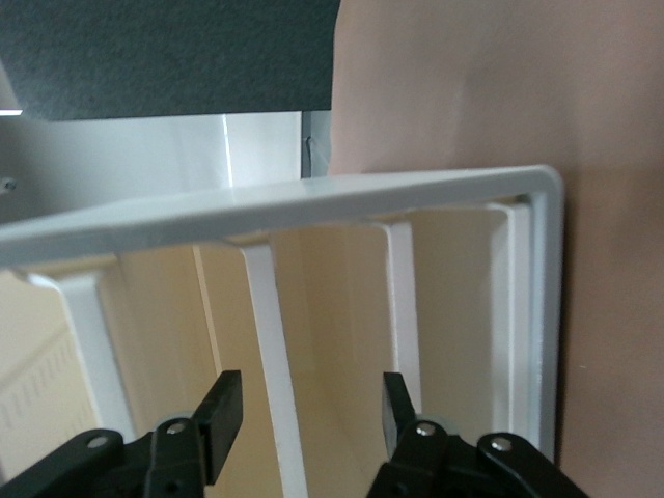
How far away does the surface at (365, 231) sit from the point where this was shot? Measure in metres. 0.216 metres
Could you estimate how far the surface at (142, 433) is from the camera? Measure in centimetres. 17.2 centimetres
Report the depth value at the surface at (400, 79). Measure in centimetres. 37.8 centimetres
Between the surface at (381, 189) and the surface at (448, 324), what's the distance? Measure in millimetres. 144 millimetres
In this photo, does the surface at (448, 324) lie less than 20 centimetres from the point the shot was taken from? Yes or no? No
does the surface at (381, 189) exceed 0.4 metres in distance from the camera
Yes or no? No
